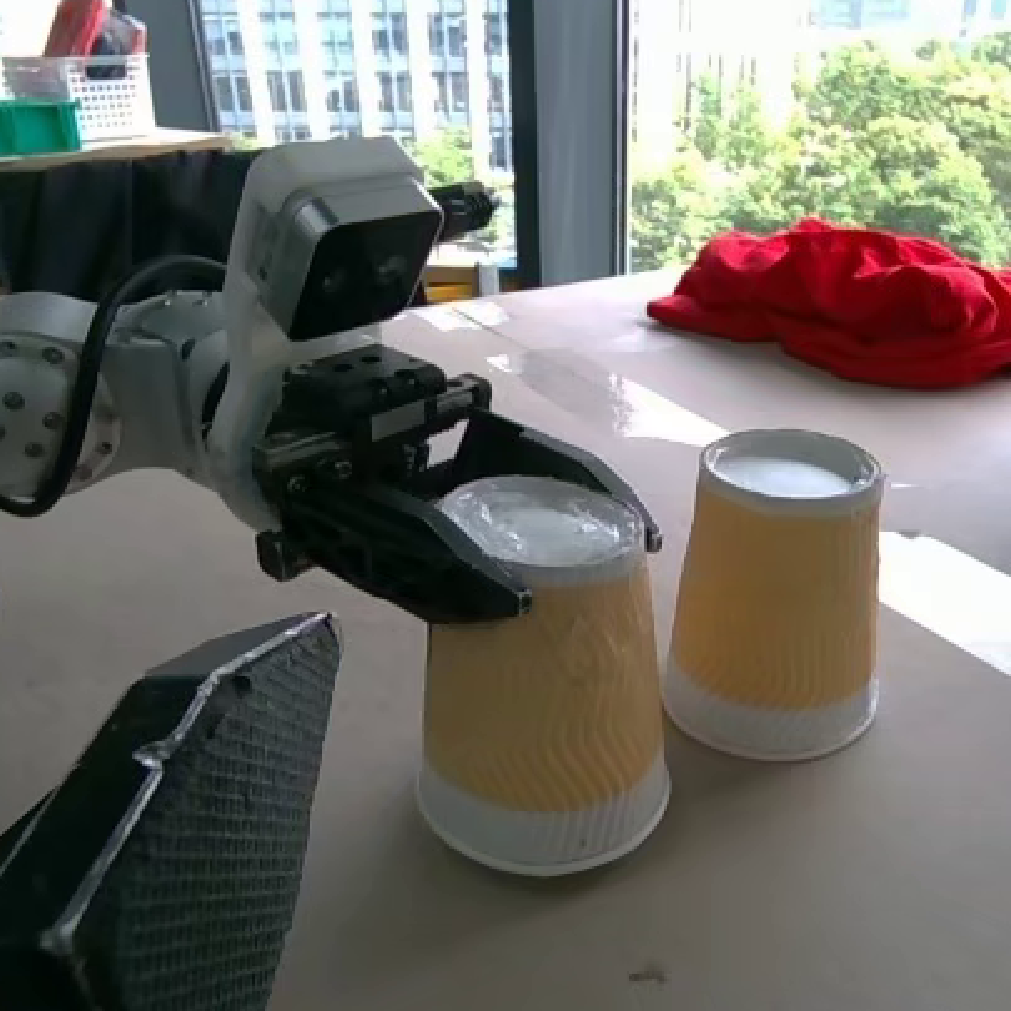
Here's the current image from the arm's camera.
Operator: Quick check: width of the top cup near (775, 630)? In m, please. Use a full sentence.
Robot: From the image, the width of the top cup near (775, 630) is estimated at 0.059 metres.
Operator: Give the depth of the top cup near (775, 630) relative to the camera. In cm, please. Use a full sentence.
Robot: From where the picture was taken, the top cup near (775, 630) is about 28.8 centimetres away.
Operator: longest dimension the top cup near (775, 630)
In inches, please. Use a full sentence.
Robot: Physically, the top cup near (775, 630) is about 3.9 inches in length.
